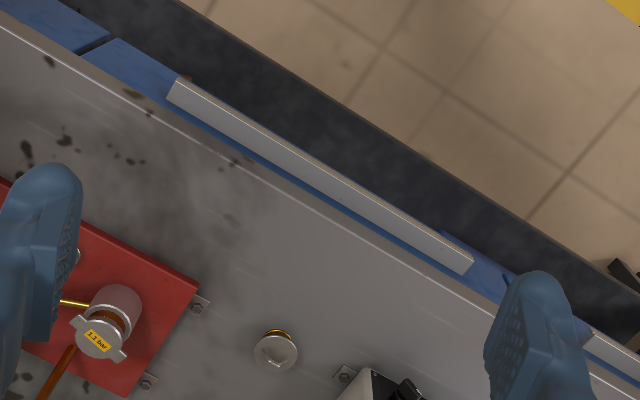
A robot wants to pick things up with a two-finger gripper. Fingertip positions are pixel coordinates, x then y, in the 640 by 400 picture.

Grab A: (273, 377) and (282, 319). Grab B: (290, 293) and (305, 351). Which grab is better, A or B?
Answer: A

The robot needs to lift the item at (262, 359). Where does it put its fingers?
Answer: [[246, 345], [306, 352]]

